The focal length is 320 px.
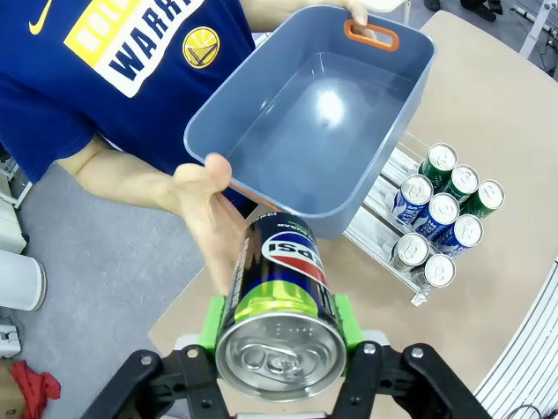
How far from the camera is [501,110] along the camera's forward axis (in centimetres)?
61.1

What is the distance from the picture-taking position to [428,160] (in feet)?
1.586

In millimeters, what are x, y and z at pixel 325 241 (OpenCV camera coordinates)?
(92, 62, 618)

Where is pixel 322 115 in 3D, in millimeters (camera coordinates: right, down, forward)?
(63, -138, 452)

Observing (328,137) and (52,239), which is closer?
(328,137)

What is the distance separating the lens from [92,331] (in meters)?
1.604

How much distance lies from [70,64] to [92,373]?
191.2cm

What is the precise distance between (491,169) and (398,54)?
1.204 ft

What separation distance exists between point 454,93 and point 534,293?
0.490 m

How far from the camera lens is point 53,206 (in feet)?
6.406

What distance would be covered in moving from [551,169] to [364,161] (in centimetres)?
54.4

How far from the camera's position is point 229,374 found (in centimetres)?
10.9

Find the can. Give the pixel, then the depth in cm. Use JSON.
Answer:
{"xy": [280, 307], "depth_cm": 10.4}

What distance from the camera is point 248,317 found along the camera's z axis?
0.104 meters

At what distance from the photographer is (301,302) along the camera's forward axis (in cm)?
10.7

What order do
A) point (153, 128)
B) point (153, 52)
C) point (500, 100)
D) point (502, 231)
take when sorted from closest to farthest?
point (153, 52)
point (153, 128)
point (502, 231)
point (500, 100)

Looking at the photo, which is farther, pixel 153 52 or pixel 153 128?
pixel 153 128

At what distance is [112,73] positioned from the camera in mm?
363

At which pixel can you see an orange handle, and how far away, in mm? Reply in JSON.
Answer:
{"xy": [370, 34], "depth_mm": 417}
